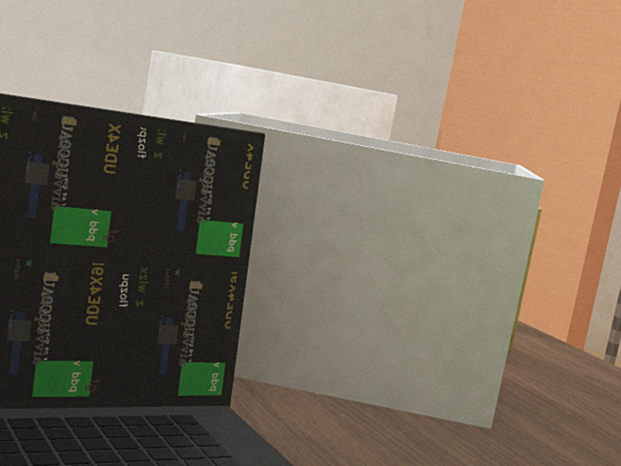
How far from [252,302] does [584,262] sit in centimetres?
176.3

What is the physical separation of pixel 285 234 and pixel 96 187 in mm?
208

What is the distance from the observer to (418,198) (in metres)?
0.819

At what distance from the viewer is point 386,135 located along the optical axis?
268.5 cm

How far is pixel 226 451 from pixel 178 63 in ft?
7.512

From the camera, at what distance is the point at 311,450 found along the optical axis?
2.350ft

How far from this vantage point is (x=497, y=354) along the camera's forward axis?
83.0 cm

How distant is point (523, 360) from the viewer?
1103 mm

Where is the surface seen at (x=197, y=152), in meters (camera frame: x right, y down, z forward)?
(-0.082, -0.059, 0.706)

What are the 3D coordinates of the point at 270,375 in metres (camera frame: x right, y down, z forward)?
(-0.035, 0.125, 0.854)

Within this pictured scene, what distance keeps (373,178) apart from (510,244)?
128mm

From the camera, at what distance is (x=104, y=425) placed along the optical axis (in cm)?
66.1

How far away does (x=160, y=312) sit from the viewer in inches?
27.86

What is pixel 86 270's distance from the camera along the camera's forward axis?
2.221 feet

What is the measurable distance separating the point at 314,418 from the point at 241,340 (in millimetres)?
107

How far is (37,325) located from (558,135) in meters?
2.110

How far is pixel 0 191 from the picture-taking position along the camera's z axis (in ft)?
2.107

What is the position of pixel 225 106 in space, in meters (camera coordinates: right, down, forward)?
(-0.215, -0.321, 2.476)
